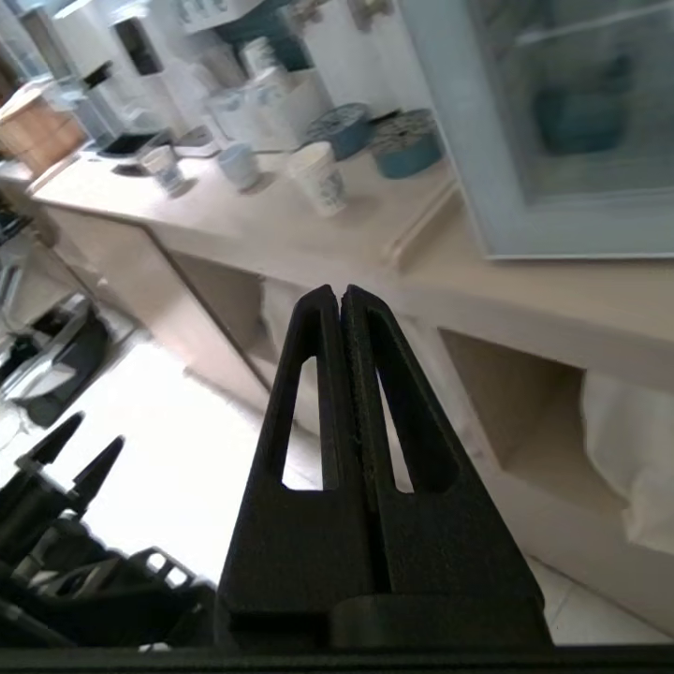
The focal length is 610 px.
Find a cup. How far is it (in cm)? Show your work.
Location: (316, 177)
Opposite edges: (304, 147), (326, 217)
Apparent span = √((326 - 304)² + (217 - 147)²) = 73 px
True span ≈ 11.5 cm
Distance = focal length · true span / apparent span = 610 · 11.5 / 73 = 96.1 cm
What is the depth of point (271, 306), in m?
1.574
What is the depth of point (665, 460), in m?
0.855
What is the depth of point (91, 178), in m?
1.893
